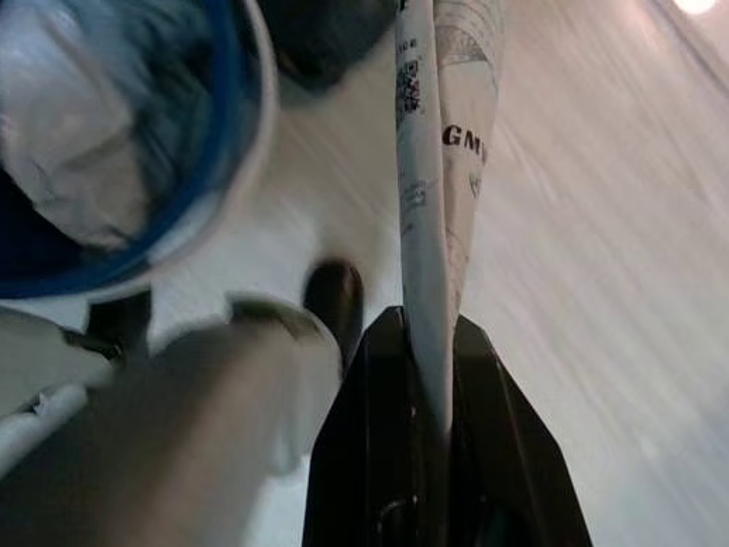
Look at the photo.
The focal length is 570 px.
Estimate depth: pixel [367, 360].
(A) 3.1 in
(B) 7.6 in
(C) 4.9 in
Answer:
(A)
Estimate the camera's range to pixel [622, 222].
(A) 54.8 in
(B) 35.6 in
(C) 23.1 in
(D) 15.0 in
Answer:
(C)
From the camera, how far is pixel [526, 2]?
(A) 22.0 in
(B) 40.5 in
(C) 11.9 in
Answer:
(A)
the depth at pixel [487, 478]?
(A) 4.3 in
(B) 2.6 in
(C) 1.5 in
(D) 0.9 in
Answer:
(B)
